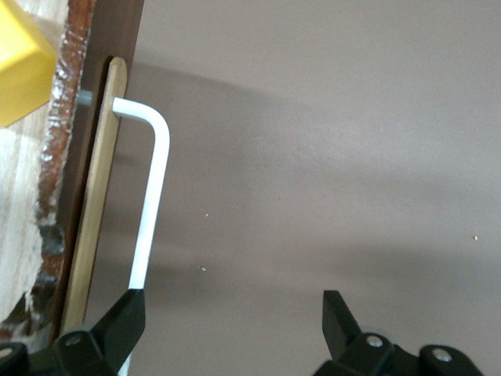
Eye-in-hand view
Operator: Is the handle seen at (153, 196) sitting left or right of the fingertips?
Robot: Left.
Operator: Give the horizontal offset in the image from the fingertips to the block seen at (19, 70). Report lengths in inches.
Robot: 3.7in to the left.
